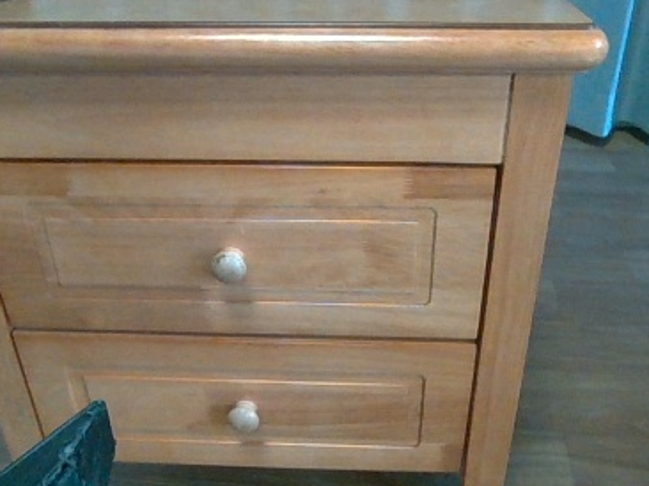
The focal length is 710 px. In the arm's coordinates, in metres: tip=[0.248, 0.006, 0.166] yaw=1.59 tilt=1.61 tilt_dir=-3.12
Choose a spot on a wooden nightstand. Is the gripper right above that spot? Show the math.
Wooden nightstand: pixel (234, 181)
Spot straight below the gripper: below the picture
Error right in the picture ≈ -0.079 m
Error up in the picture ≈ 0.372 m
Picture right, in the arm's axes = (cos(yaw), sin(yaw)) = (cos(1.59), sin(1.59)) = (-0.019, 1.000)
Picture up, in the arm's axes = (-sin(yaw), cos(yaw)) = (-1.000, -0.019)
Move = error right × picture right + error up × picture up = -0.079 × (-0.019, 1.000) + 0.372 × (-1.000, -0.019) = (-0.370, -0.086) m
New position = tip + move = (0.248, 0.006) + (-0.370, -0.086) = (-0.122, -0.080) m
Length of the move = √((-0.370)² + (-0.086)²) = 0.380 m
Lined up (within 0.02 m)? 0.380 ≥ 0.02, so no
